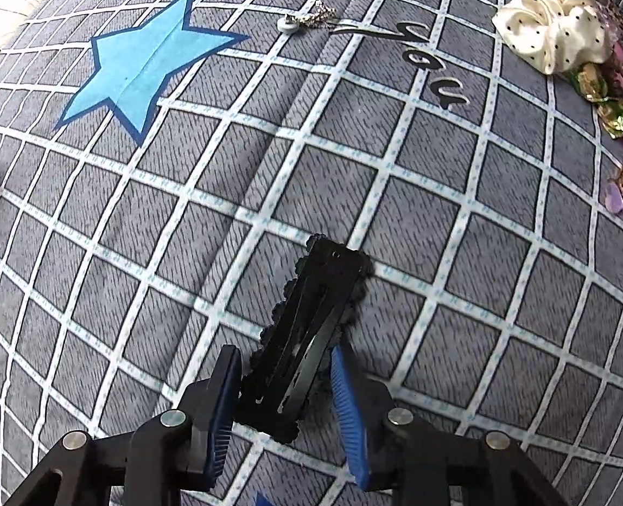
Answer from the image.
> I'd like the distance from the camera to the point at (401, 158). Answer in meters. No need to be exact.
0.14 meters
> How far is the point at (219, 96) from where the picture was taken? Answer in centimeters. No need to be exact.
15 centimeters
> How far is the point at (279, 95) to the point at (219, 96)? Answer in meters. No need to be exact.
0.03 meters
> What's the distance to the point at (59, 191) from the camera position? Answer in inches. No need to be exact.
6 inches
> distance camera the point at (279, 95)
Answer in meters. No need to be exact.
0.15 meters
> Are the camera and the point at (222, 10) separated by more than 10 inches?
No
